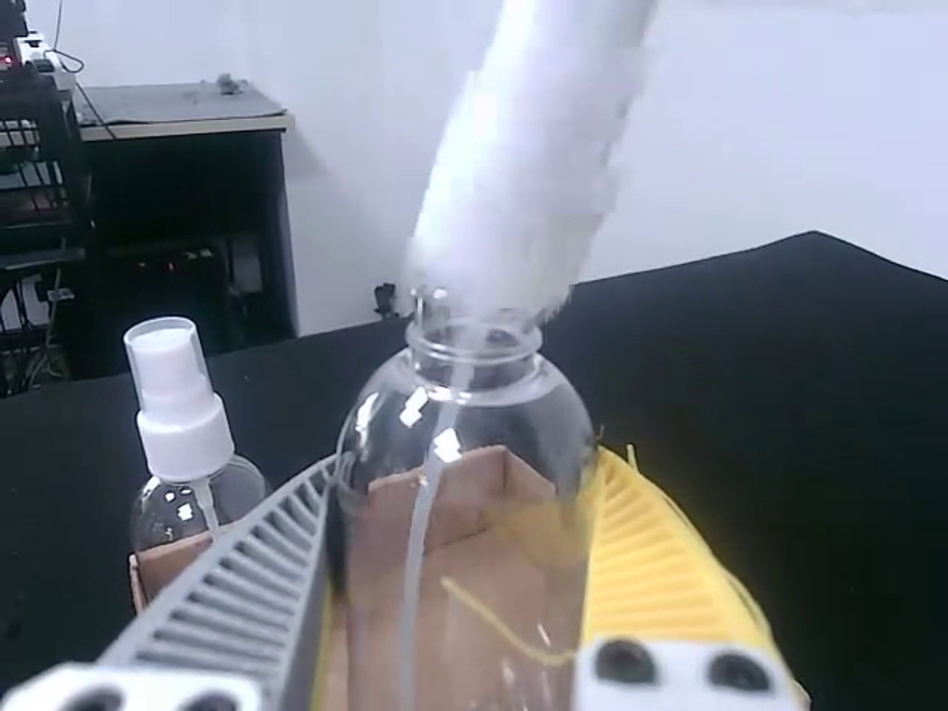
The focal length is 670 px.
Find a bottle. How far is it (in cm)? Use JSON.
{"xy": [465, 462], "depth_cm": 9.8}
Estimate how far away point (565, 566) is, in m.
0.103
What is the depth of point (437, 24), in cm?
150.1
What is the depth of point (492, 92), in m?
0.079
